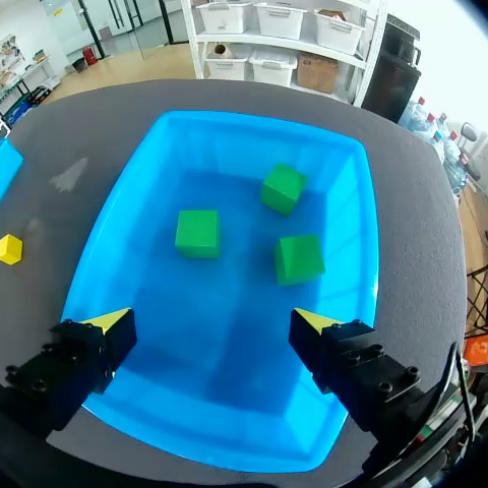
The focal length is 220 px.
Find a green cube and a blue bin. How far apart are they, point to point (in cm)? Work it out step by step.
Green cube: at (198, 233), depth ≈ 15.3 cm
Blue bin: at (211, 386), depth ≈ 13.8 cm
Gap in the image plane ≈ 12.0 cm
Depth gap = 15.3 − 13.8 = 1.5 cm
Total distance = √(gap in the image plane² + depth gap²) = √(12.0² + 1.5²) = 12.1 cm
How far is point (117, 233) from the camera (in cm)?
14.2
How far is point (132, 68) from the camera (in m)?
1.871
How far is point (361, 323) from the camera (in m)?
0.072
